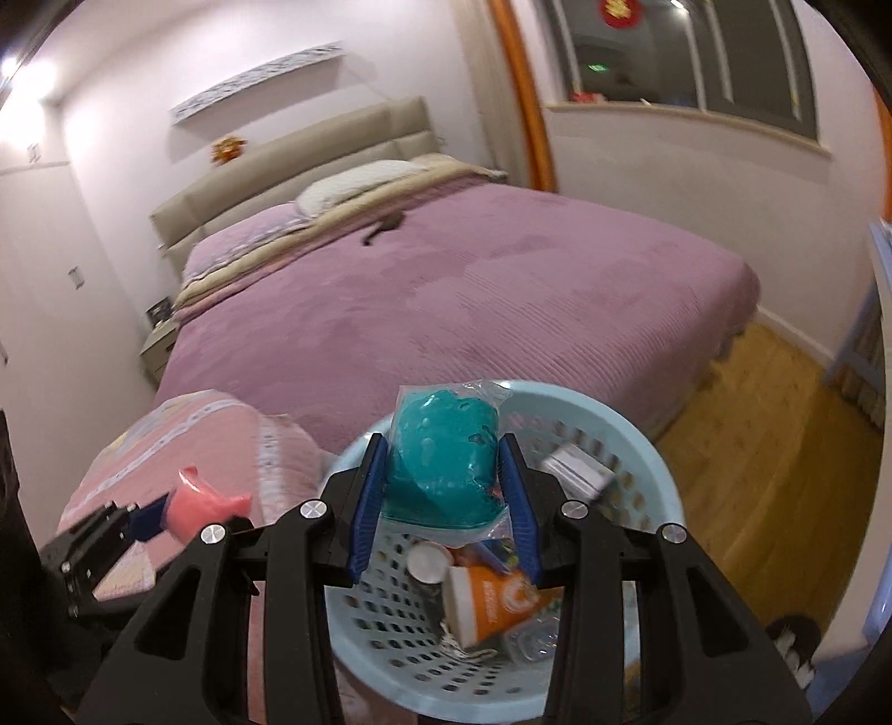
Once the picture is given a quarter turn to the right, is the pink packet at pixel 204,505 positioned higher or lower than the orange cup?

Higher.

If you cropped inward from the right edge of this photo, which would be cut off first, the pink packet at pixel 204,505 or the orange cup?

The orange cup.

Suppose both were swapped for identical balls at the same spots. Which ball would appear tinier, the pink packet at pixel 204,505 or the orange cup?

The orange cup.

